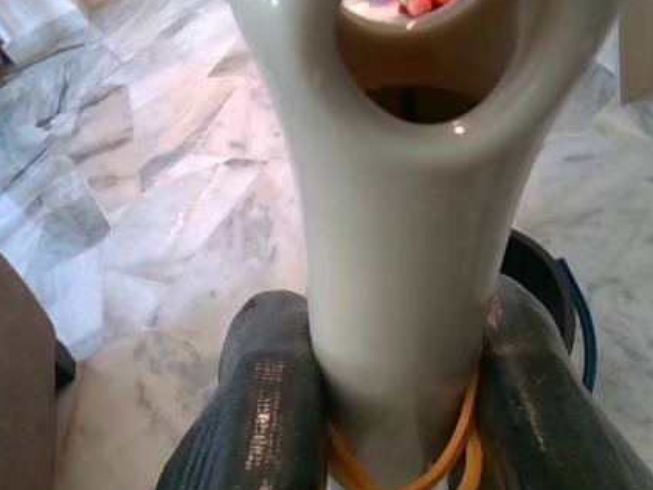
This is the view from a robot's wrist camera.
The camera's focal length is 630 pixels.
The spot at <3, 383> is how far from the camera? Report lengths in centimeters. 90.0 cm.
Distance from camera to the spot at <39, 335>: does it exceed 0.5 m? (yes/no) Yes.
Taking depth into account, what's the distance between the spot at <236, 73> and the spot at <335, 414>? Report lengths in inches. 68.9 in.
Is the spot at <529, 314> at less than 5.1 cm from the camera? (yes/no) No.
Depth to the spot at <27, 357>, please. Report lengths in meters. 0.988 m.
